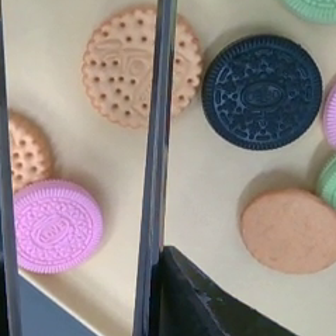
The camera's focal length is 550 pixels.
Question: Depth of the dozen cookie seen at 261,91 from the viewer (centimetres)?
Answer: 21.4 cm

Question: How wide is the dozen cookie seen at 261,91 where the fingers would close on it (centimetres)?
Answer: 4.6 cm

